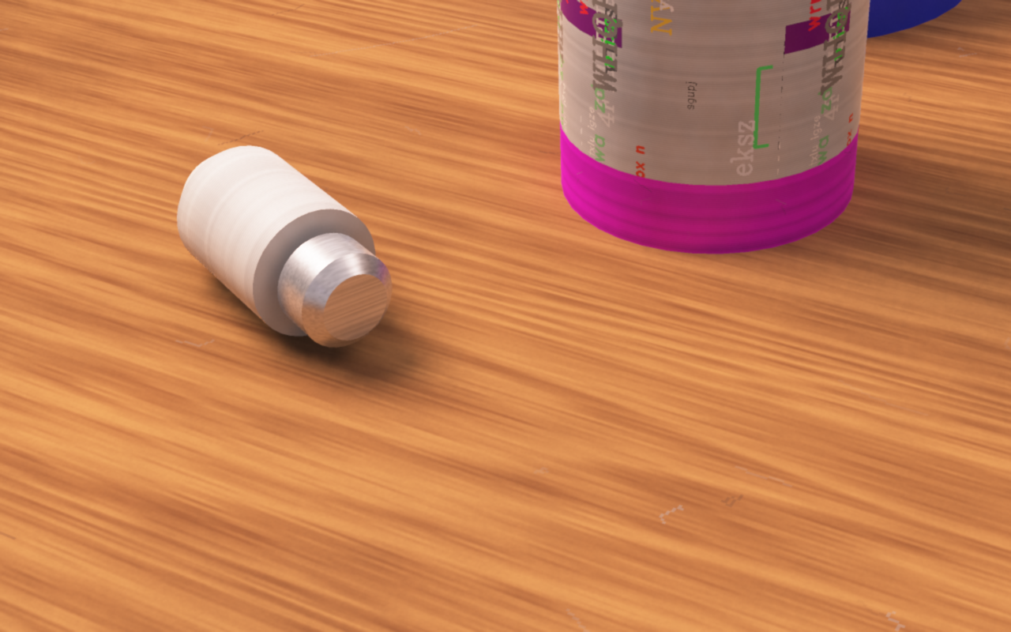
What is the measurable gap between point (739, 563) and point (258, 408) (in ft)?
0.29

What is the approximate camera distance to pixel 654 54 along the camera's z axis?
1.037 ft

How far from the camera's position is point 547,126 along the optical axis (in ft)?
1.25

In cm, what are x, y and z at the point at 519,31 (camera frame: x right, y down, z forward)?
(0.3, -6.9, 42.5)

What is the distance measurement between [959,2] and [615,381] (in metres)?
0.18

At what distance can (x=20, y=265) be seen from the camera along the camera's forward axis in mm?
341

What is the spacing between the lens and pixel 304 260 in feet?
0.98

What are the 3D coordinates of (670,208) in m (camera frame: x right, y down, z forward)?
(0.031, -0.020, 0.332)

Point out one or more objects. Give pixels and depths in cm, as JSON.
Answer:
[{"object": "plug", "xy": [283, 246], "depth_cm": 30.4}]

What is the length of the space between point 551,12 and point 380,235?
0.369 feet

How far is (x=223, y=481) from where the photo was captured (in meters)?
0.28

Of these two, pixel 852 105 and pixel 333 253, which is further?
pixel 852 105

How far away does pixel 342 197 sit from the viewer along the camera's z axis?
0.36 m

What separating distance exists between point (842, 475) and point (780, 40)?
82 millimetres

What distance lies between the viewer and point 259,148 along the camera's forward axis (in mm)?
327

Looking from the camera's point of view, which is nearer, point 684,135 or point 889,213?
point 684,135

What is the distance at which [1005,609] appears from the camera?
25.1cm
